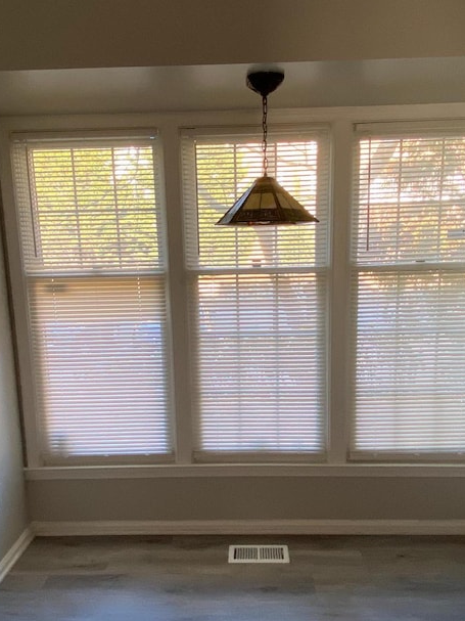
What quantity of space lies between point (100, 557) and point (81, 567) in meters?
0.11

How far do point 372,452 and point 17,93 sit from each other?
7.85ft

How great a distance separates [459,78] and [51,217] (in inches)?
76.5

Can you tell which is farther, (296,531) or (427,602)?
(296,531)

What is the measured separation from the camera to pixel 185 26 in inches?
68.7

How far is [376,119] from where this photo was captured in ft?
7.96

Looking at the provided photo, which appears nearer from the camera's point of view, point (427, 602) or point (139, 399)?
point (427, 602)

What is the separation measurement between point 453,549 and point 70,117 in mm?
2896

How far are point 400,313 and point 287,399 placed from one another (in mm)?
729

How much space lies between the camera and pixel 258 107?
2439 millimetres

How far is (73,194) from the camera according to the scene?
2.53 m

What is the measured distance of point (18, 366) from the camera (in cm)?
263

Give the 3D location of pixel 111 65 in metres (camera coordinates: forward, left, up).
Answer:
(1.78, 0.42, 0.85)

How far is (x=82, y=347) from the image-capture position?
2628mm

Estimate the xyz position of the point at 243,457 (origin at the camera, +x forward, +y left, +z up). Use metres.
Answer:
(2.68, -0.06, -0.80)

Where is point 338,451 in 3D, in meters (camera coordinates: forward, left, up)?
(2.64, -0.57, -0.76)

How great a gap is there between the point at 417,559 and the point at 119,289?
2030mm

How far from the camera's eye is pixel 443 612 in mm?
2080

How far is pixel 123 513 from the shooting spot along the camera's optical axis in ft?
8.93

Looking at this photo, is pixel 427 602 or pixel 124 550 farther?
pixel 124 550

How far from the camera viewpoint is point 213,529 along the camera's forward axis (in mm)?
2706
